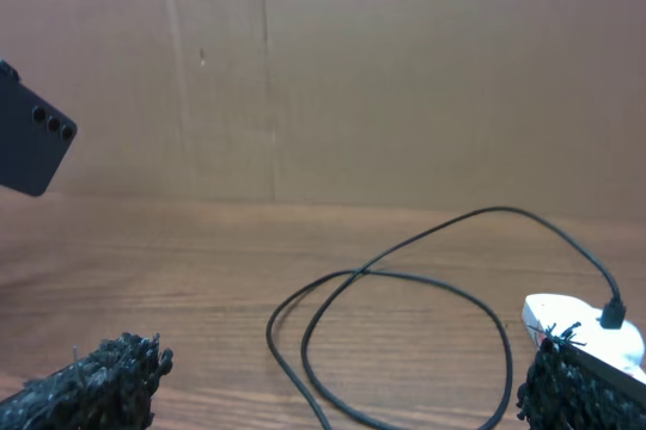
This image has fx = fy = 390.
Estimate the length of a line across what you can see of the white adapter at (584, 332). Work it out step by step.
Actual span ≈ 10.4 cm
Edge pixels: (522, 310), (643, 353)
Apparent span = √((643 − 522)² + (353 − 310)²) = 128 px
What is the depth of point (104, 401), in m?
0.074
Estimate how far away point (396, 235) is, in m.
0.551
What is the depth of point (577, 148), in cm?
57.8
